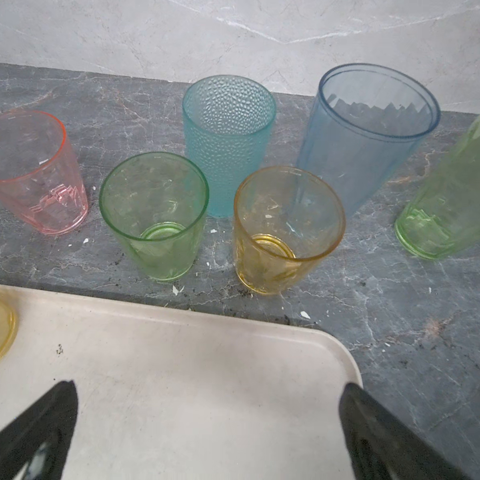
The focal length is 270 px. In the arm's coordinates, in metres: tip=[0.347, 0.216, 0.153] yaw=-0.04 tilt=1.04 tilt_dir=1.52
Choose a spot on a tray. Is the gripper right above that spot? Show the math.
Tray: at (210, 395)
Where the gripper would land: (207, 413)
Gap right in the image ≈ 0.002 m
Gap up in the image ≈ 0.012 m
Image right, in the arm's axes = (cos(yaw), sin(yaw)) = (cos(-0.04), sin(-0.04)) = (0.999, -0.040)
Image up, in the arm's axes = (-sin(yaw), cos(yaw)) = (0.040, 0.999)
Move = gap right × image right + gap up × image up = 0.002 × (0.999, -0.040) + 0.012 × (0.040, 0.999) = (0.002, 0.012) m
Target = tip + move = (0.347, 0.216) + (0.002, 0.012) = (0.349, 0.228) m
Distance to move = √(0.002² + 0.012²) = 0.012 m
Lined up (within 0.02 m)? 0.012 < 0.02, so yes
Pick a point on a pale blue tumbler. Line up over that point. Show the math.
Pale blue tumbler: at (229, 105)
Where the gripper would land: (207, 413)
Gap right in the image ≈ 0.014 m
Gap up in the image ≈ 0.228 m
Image right, in the arm's axes = (cos(yaw), sin(yaw)) = (cos(-0.04), sin(-0.04)) = (0.999, -0.040)
Image up, in the arm's axes = (-sin(yaw), cos(yaw)) = (0.040, 0.999)
Move = gap right × image right + gap up × image up = 0.014 × (0.999, -0.040) + 0.228 × (0.040, 0.999) = (0.023, 0.227) m
Target = tip + move = (0.347, 0.216) + (0.023, 0.227) = (0.370, 0.443) m
Distance to move = √(0.023² + 0.227²) = 0.228 m
Already lined up (within 0.02 m)? 0.228 ≥ 0.02, so no
